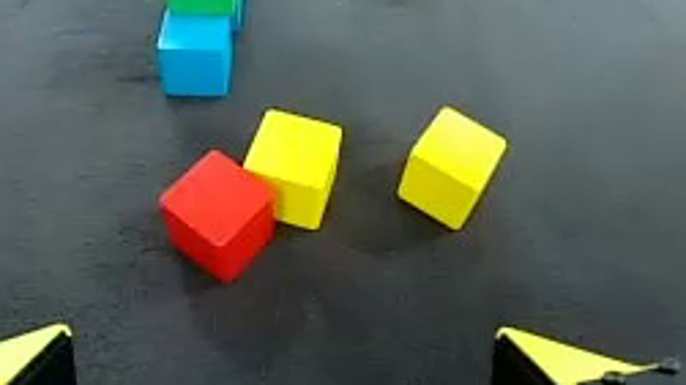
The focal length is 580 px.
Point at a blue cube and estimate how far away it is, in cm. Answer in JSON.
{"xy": [189, 39], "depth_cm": 24.9}
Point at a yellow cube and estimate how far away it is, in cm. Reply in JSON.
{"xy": [457, 154], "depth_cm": 21.2}
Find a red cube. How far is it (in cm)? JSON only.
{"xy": [214, 208], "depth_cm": 19.6}
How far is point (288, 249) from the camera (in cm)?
21.9
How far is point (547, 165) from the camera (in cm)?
24.6
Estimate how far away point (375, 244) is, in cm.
22.1
